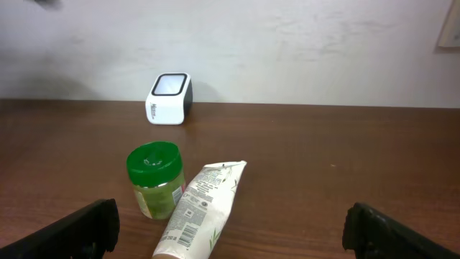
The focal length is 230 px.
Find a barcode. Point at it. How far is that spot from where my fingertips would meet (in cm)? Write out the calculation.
Where the fingertips would meet: pixel (227, 214), depth ≈ 9.5 cm
Barcode: pixel (189, 233), depth ≈ 23.7 cm
Forward = object depth - fingertip depth = 23.7 - 9.5 = 14.2 cm
Right of the fingertips ≈ -3.9 cm
Down from the fingertips ≈ 7.2 cm
Total distance = √(forward² + right² + down²) = √(14.2² + (-3.9)² + 7.2²) = 16.4 cm
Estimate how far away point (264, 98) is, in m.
0.621
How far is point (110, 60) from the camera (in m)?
0.647
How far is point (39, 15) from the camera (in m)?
0.619
